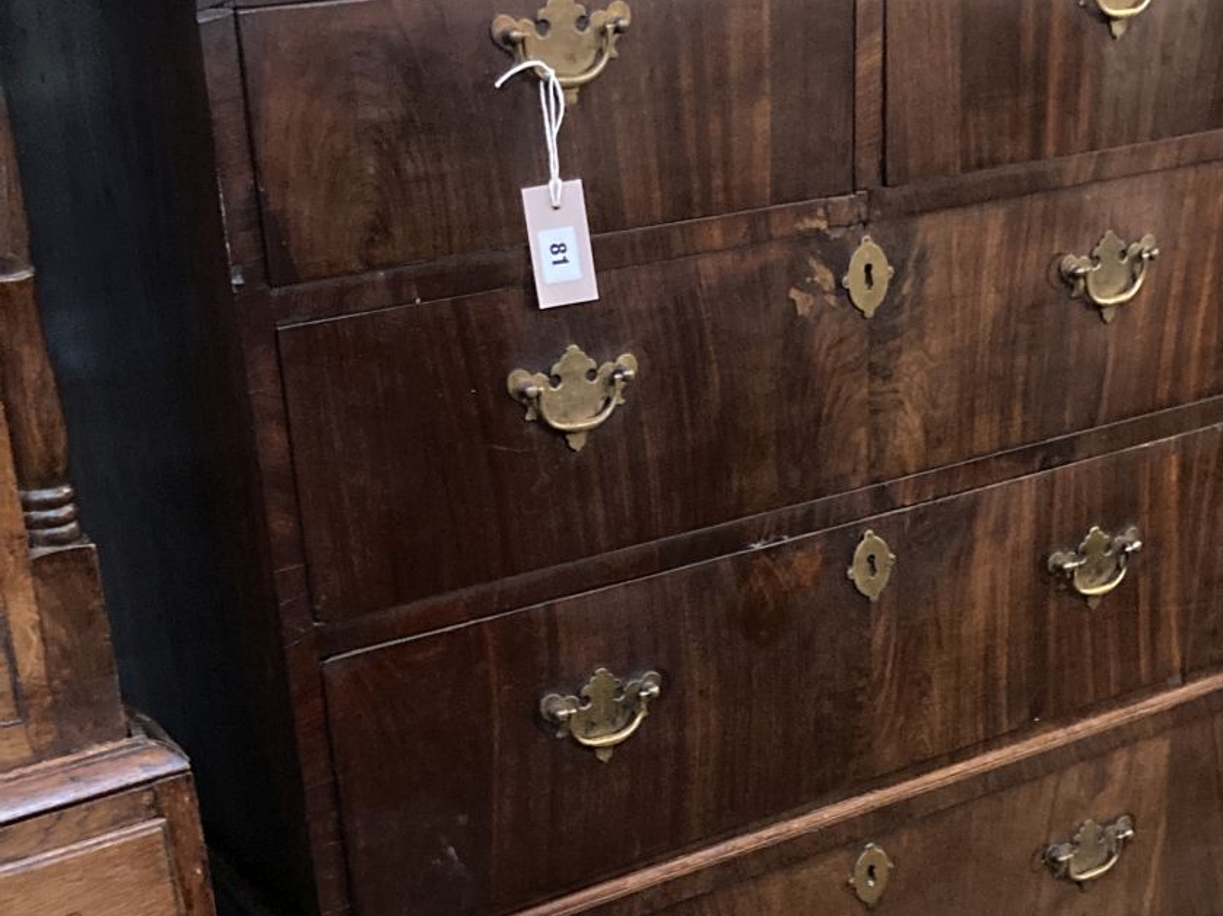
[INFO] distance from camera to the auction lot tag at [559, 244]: 2.13m
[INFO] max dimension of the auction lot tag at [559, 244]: 0.09m
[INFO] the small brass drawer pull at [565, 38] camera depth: 2.09m
